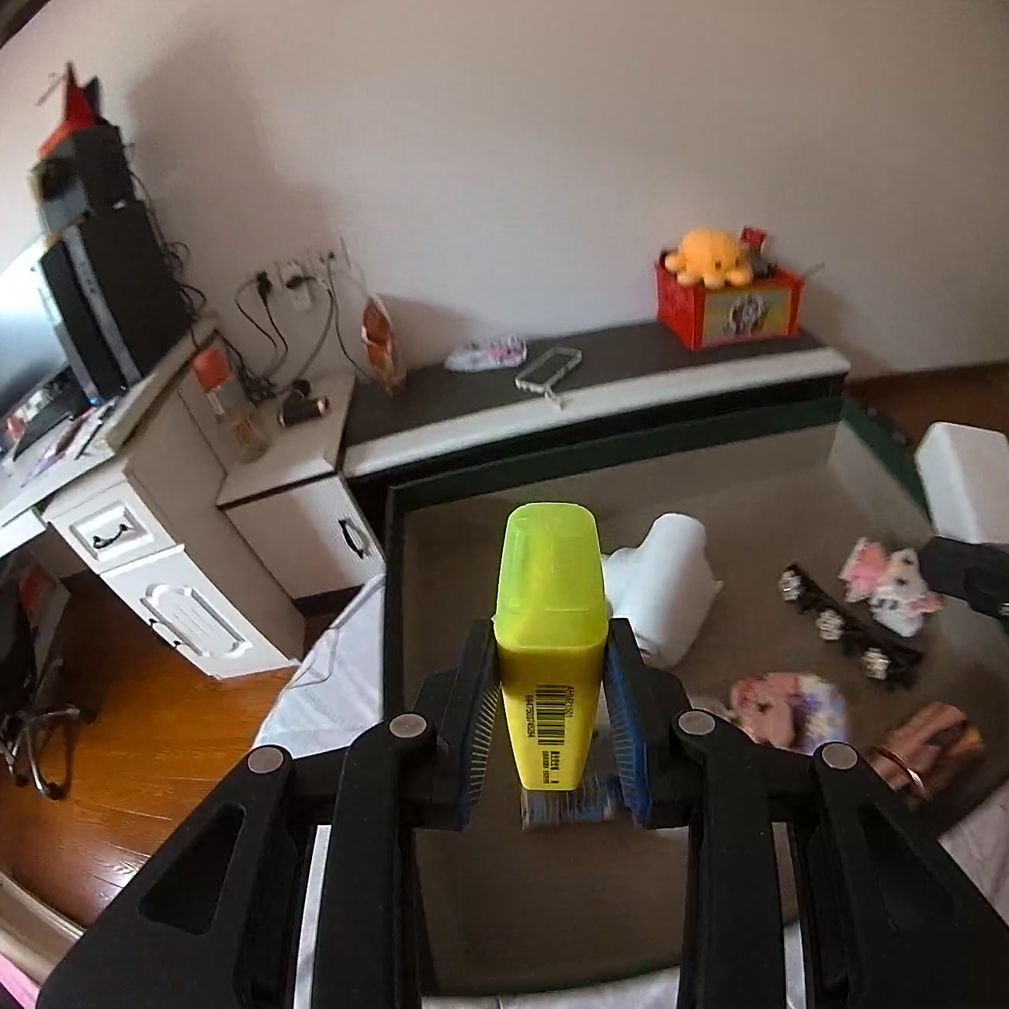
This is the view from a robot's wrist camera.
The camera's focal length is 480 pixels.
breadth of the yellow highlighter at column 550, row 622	24 millimetres.
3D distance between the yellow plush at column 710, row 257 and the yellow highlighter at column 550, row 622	1029 millimetres.
